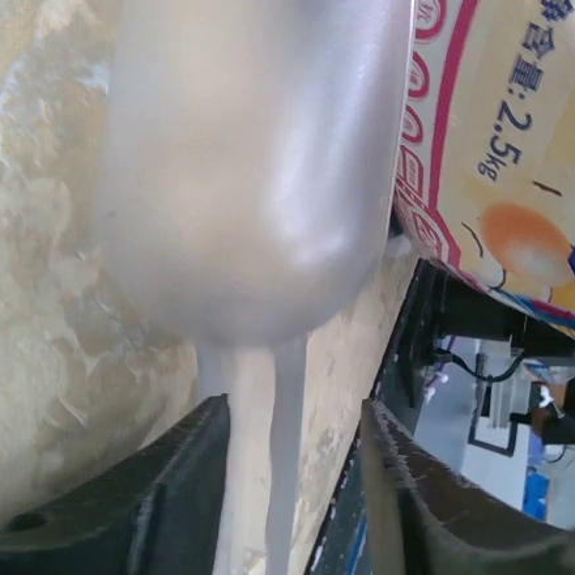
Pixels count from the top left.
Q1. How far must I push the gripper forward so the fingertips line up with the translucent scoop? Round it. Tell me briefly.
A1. 5 cm in the pointing direction.

